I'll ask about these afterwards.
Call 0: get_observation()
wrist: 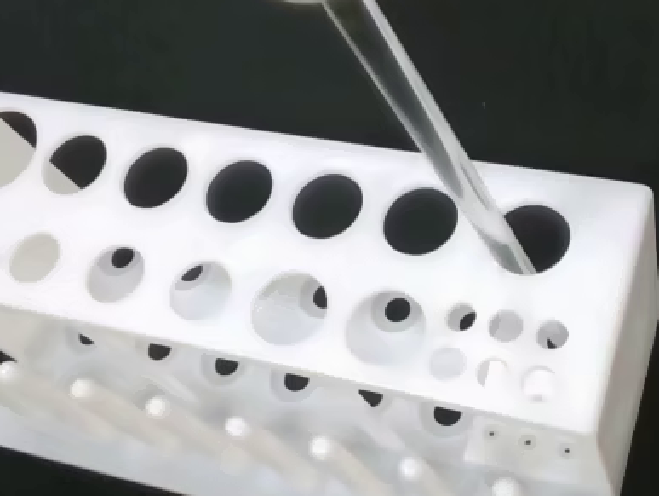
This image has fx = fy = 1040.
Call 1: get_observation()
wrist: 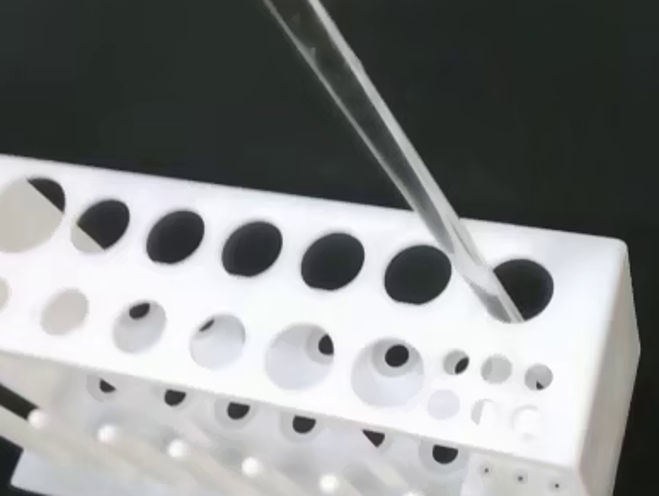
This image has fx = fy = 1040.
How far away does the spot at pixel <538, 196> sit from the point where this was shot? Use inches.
16.7
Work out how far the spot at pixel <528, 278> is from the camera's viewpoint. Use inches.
15.6
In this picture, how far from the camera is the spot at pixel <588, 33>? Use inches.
17.8
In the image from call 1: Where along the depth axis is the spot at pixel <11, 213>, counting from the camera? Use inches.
15.7
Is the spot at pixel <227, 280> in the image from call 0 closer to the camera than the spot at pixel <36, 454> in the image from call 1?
Yes
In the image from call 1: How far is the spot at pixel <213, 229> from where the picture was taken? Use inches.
13.9
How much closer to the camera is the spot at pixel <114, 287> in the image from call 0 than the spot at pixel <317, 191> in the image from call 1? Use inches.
5.0
